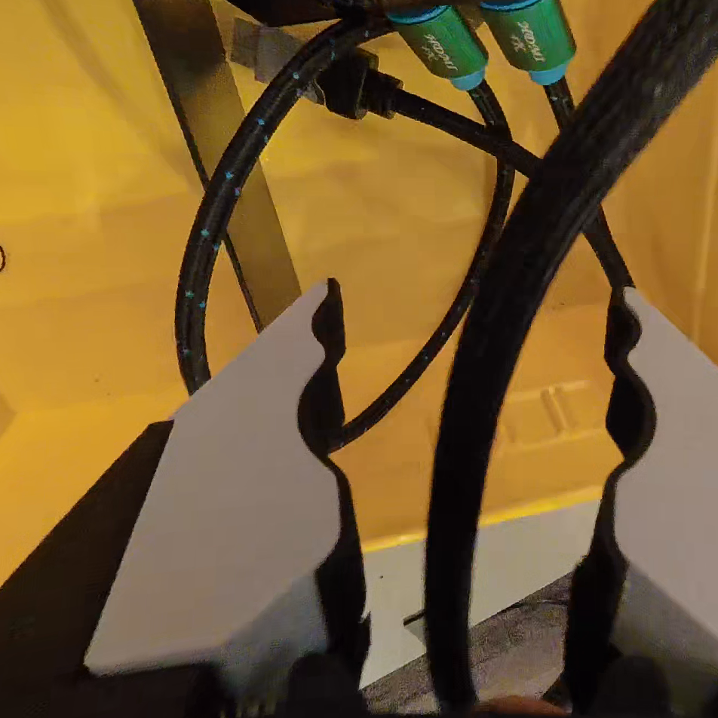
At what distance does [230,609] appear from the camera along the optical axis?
7.0 cm

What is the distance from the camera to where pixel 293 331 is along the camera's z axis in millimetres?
116

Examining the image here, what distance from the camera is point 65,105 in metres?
0.226

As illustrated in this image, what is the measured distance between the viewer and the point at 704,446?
0.261ft

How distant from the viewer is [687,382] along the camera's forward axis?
9.1cm

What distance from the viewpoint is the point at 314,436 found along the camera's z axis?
0.099m

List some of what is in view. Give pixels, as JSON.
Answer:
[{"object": "thick black braided cable", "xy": [692, 32]}, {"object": "thin braided cable", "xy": [222, 213]}]

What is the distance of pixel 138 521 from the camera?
8.2 centimetres

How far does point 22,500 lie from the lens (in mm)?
255
